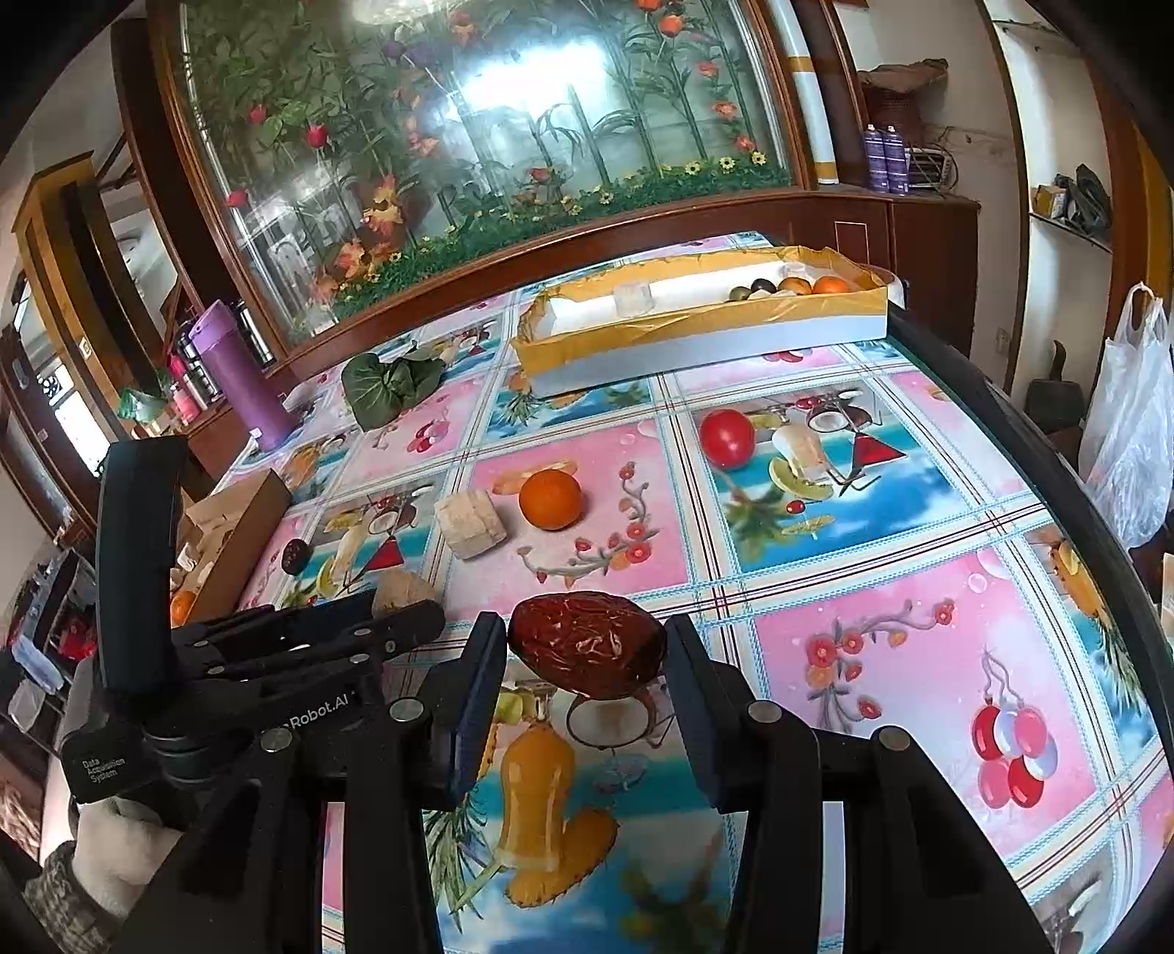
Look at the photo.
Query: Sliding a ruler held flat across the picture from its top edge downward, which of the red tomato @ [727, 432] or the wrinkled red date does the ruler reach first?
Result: the red tomato
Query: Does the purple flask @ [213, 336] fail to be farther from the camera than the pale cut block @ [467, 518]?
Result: no
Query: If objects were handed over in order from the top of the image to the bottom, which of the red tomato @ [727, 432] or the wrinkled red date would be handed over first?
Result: the red tomato
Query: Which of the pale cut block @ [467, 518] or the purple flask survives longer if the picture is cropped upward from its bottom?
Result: the purple flask
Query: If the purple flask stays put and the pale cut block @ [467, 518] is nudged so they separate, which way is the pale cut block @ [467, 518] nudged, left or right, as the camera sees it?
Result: right
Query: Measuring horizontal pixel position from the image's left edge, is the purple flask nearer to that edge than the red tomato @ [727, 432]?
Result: yes
